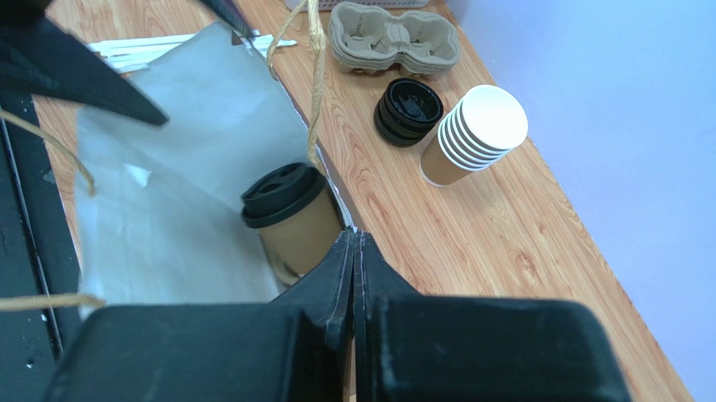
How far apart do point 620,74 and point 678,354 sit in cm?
43.9

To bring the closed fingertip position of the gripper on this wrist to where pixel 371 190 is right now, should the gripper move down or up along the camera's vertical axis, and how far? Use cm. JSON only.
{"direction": "up", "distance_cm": 3.0}

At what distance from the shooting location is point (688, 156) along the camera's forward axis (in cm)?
46.4

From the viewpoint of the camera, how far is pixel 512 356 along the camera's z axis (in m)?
0.031

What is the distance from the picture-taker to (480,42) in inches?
26.96

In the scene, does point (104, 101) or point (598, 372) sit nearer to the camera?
point (598, 372)

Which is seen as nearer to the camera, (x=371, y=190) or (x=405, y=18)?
(x=371, y=190)

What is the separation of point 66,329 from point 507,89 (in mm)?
743

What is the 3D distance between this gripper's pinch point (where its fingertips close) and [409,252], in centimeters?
37.7

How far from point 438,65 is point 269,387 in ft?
1.986

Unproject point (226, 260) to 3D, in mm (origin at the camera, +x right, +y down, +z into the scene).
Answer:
(-112, 54, 318)

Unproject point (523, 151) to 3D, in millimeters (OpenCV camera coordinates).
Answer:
(304, -86, 642)

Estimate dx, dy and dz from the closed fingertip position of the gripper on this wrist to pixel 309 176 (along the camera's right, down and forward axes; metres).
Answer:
(-0.039, -0.038, 0.171)

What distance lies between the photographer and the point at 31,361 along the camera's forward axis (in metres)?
0.357

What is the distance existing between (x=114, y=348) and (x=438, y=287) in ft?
1.664

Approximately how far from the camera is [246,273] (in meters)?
0.335

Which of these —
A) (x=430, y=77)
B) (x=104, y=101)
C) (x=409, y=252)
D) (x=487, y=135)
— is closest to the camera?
(x=104, y=101)

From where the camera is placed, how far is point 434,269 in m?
0.515

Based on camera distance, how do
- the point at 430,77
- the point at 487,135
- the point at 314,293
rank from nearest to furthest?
the point at 314,293 → the point at 487,135 → the point at 430,77

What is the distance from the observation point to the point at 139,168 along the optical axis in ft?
0.872

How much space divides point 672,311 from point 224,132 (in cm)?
67.7

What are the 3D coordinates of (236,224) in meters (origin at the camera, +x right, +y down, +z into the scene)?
(-0.114, 0.025, 0.353)

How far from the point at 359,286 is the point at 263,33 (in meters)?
0.586

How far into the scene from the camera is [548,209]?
61.1 cm

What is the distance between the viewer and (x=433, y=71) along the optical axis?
22.97 inches

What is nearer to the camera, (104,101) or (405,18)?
(104,101)

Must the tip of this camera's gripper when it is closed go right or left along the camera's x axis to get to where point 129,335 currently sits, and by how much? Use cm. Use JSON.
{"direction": "left", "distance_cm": 2.0}
